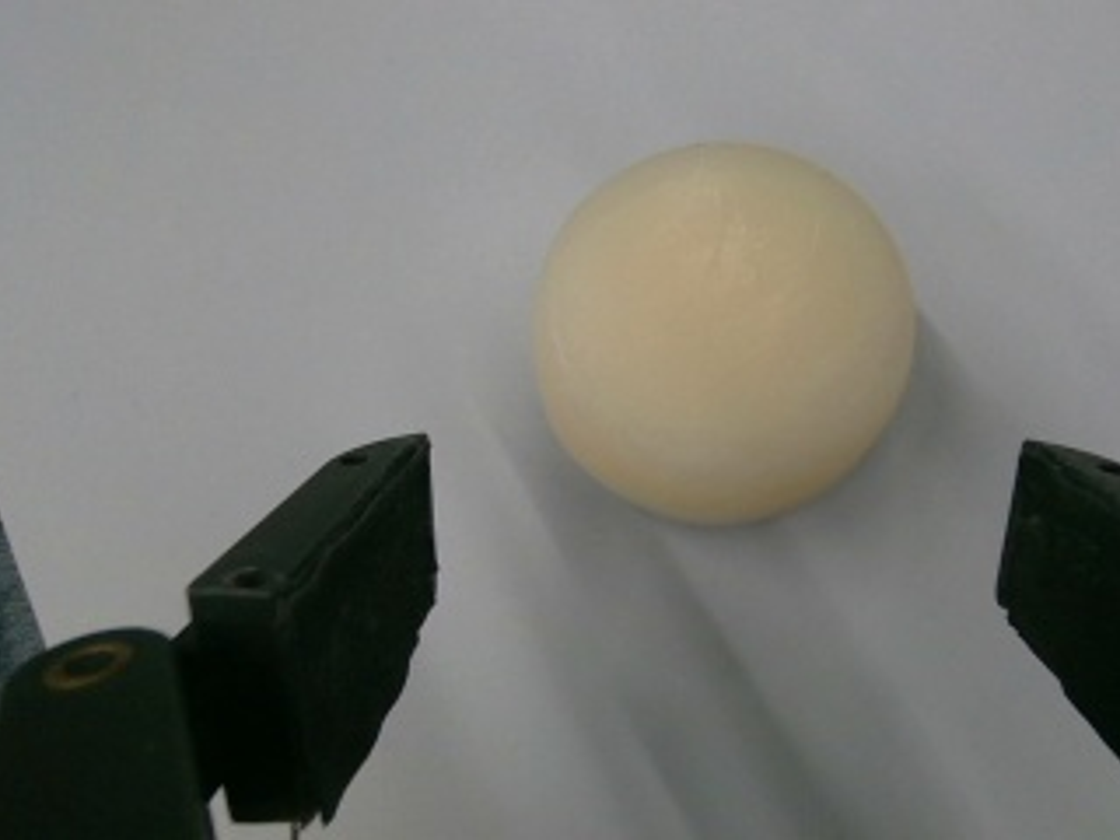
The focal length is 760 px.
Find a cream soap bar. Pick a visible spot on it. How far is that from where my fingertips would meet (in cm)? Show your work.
Where the fingertips would meet: pixel (703, 463), depth: about 11.2 cm
Cream soap bar: pixel (726, 330), depth: about 12.1 cm
Ahead = object depth - fingertip depth = 12.1 - 11.2 = 0.9 cm
Right of the fingertips: about 0.4 cm
Down from the fingertips: about -2.1 cm
Straight-line distance = sqrt(ahead^2 + right^2 + down^2) = sqrt(0.9^2 + 0.4^2 + (-2.1)^2) = 2.3 cm
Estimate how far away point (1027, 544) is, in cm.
9.0
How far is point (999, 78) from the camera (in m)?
0.171
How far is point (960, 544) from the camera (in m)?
0.143
